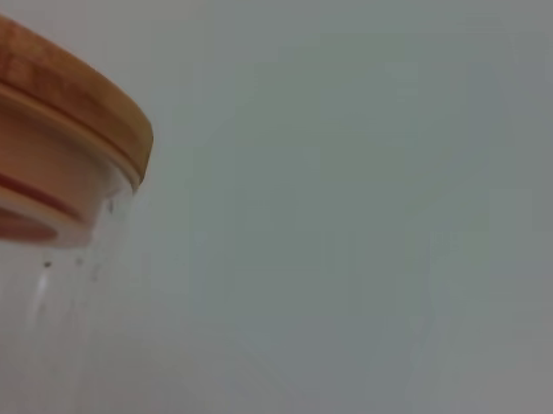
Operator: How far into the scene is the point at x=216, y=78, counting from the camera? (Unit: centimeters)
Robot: 36.0 centimeters
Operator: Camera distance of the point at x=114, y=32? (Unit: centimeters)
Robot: 37.1 centimeters
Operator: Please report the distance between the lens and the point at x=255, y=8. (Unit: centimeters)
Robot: 36.6 centimeters
